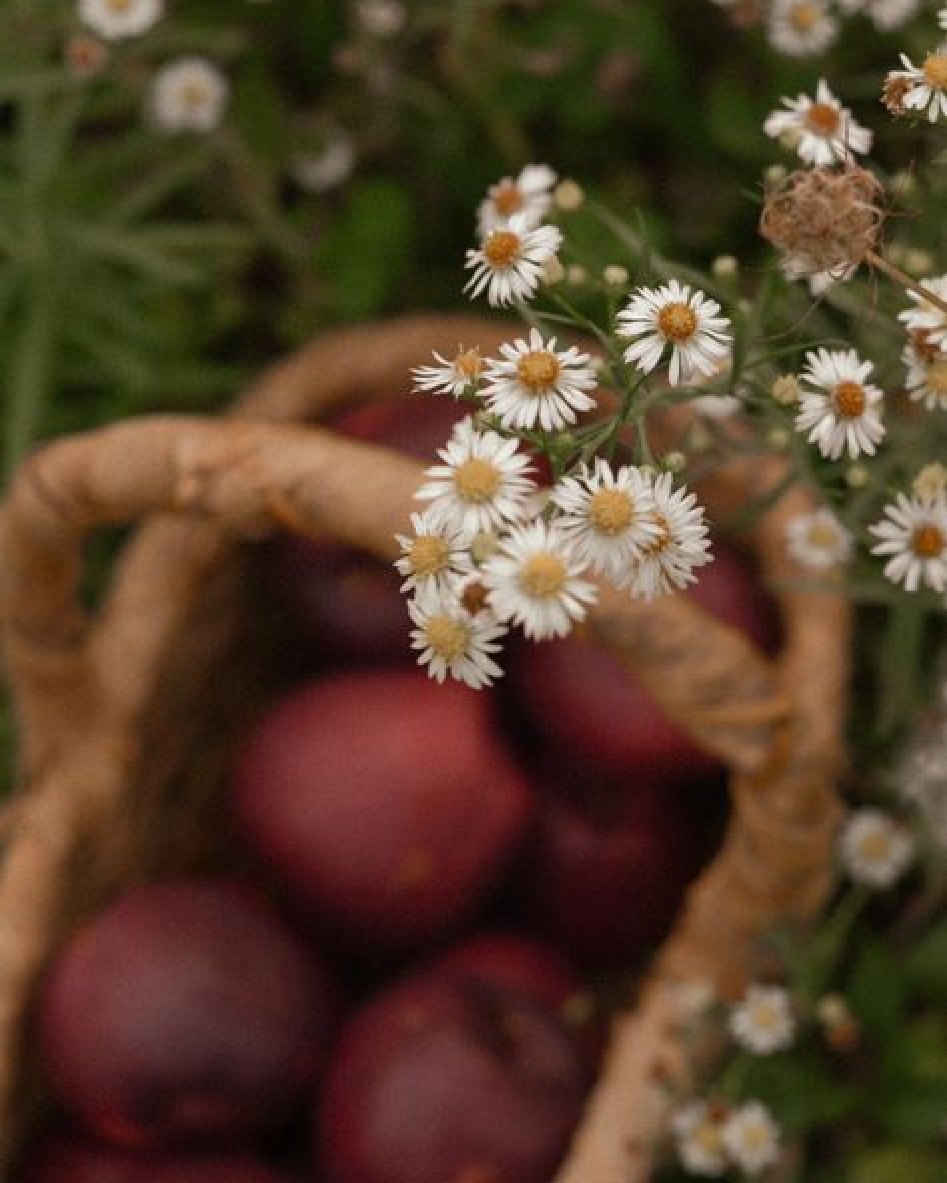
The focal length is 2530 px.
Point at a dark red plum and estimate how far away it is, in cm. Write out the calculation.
Pixel: (382, 802)
Edge pixels: (250, 738), (506, 866)
Apparent size = sqrt((506 - 250)^2 + (866 - 738)^2) = 286 px
Actual size ≈ 5.7 cm
Distance from the camera = focal length * actual size / apparent size = 2530 * 5.7 / 286 = 50.4 cm
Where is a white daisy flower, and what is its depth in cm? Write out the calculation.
Pixel: (670, 542)
Edge pixels: (652, 598), (686, 486)
Apparent size = sqrt((686 - 652)^2 + (598 - 486)^2) = 117 px
Actual size ≈ 1.5 cm
Distance from the camera = focal length * actual size / apparent size = 2530 * 1.5 / 117 = 32.4 cm
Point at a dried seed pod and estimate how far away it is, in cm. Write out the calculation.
Pixel: (824, 218)
Edge pixels: (764, 236), (880, 202)
Apparent size = sqrt((880 - 764)^2 + (236 - 202)^2) = 121 px
Actual size ≈ 1.6 cm
Distance from the camera = focal length * actual size / apparent size = 2530 * 1.6 / 121 = 33.5 cm
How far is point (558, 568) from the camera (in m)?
0.33
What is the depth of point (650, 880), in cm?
52.2
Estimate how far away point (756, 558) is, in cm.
53.4
